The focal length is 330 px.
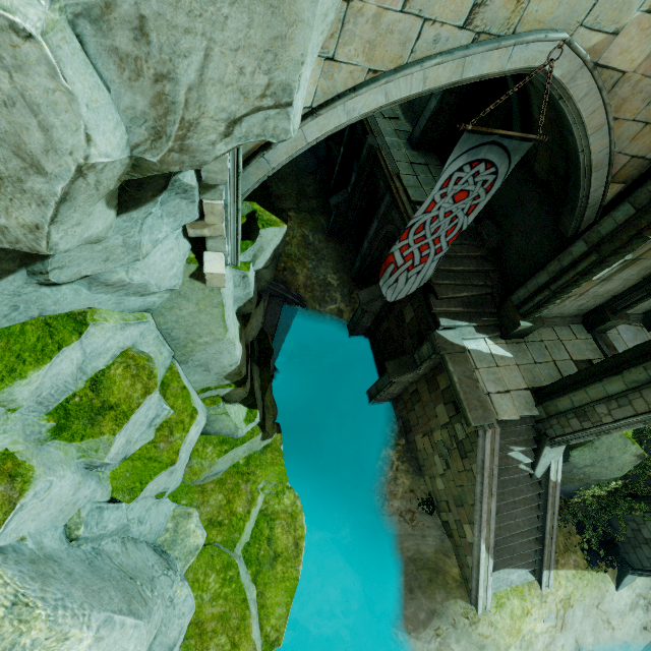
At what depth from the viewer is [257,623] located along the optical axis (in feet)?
25.3

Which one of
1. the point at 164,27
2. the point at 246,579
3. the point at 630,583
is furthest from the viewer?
the point at 630,583

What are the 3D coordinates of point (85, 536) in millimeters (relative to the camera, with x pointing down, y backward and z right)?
(3133, -4832, -3556)

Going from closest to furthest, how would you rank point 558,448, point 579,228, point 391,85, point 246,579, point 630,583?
point 391,85
point 246,579
point 579,228
point 558,448
point 630,583

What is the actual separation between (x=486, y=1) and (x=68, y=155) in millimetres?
5375

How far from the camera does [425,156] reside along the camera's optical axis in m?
14.1

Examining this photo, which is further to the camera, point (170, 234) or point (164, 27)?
point (170, 234)

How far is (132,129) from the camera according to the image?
253 centimetres

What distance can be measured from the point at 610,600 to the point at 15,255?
19139 millimetres

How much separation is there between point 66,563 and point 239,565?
4885 millimetres

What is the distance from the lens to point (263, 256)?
7617 millimetres

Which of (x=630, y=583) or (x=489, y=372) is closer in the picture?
(x=489, y=372)

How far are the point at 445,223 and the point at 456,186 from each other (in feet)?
3.45

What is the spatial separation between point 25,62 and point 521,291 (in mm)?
11650

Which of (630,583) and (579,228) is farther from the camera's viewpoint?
(630,583)

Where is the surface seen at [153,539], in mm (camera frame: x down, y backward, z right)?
(4769, -7250, -3840)

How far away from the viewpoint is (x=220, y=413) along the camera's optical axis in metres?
8.31

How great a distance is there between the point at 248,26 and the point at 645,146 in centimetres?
895

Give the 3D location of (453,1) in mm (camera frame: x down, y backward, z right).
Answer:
(-4203, -4223, 1656)

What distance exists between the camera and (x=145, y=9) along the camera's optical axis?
76.5 inches

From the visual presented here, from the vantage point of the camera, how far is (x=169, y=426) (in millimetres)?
6113

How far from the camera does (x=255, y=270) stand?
7797 millimetres

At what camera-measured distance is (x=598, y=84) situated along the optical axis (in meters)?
5.38
